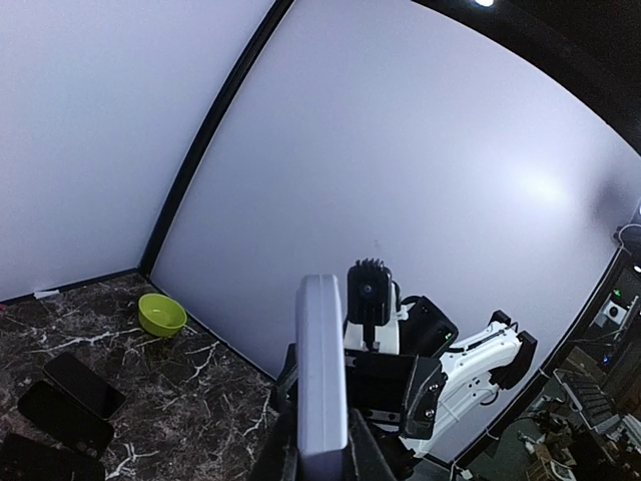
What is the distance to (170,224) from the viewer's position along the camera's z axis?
2.923ft

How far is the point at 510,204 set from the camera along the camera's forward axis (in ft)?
2.127

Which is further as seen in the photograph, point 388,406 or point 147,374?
point 147,374

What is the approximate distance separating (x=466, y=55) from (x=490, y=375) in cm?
65.4

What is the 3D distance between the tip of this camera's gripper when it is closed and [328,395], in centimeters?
2.3

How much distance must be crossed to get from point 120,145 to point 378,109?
55.2cm

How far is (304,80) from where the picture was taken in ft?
2.455

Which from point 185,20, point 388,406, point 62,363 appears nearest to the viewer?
point 388,406

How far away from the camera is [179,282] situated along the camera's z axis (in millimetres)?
902

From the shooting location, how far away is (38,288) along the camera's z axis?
1.855ft

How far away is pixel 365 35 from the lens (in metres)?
0.696

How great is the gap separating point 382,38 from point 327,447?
81.8cm

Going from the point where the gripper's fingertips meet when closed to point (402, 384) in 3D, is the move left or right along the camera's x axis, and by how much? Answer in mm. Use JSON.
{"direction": "right", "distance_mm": 71}

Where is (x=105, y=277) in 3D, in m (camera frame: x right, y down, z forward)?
(-0.527, 0.091, 0.767)

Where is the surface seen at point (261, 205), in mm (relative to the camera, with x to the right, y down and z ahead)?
(-119, -84, 808)

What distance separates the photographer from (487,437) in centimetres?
68.6

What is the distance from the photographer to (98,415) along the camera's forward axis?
41.4 cm

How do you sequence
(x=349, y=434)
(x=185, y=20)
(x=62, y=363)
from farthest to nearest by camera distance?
(x=185, y=20) → (x=62, y=363) → (x=349, y=434)

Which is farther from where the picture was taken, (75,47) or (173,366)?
(173,366)

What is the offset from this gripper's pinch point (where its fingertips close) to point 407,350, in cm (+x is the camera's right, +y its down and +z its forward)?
(9.5, 5.8, 24.0)

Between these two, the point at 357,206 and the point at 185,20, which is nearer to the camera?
the point at 185,20

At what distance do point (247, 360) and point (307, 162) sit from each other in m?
0.493

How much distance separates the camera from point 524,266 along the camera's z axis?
651 millimetres

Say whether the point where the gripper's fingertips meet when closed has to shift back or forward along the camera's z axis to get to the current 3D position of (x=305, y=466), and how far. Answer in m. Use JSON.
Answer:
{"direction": "back", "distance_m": 0.025}

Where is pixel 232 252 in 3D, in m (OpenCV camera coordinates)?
(-0.198, 0.026, 0.843)

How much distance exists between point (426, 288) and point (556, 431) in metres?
3.666

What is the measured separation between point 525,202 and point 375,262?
553 millimetres
